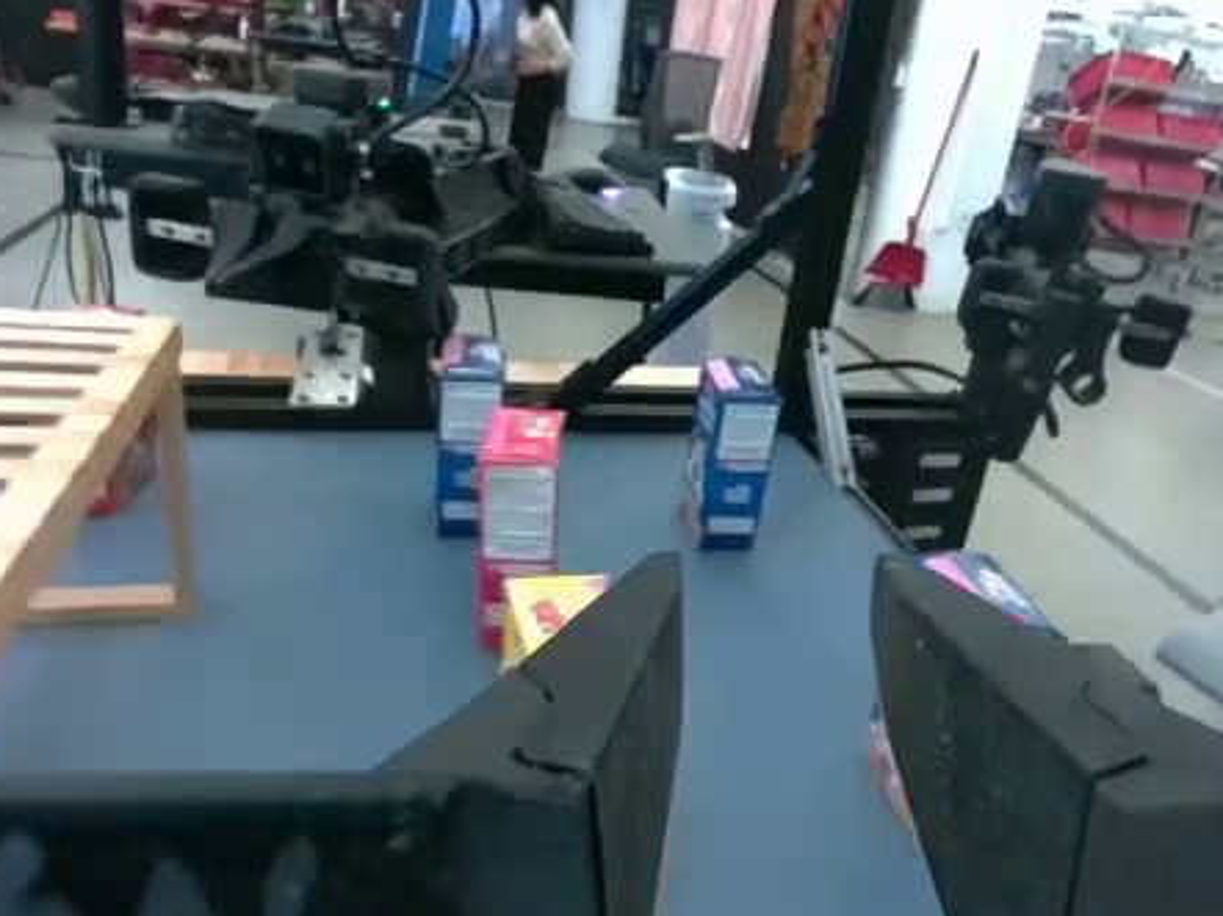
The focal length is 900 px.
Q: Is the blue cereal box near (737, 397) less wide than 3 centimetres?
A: No
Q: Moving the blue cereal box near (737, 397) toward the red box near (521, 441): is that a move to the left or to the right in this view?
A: Left
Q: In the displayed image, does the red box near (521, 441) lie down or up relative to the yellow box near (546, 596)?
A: Up
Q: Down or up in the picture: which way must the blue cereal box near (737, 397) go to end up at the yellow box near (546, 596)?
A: Down
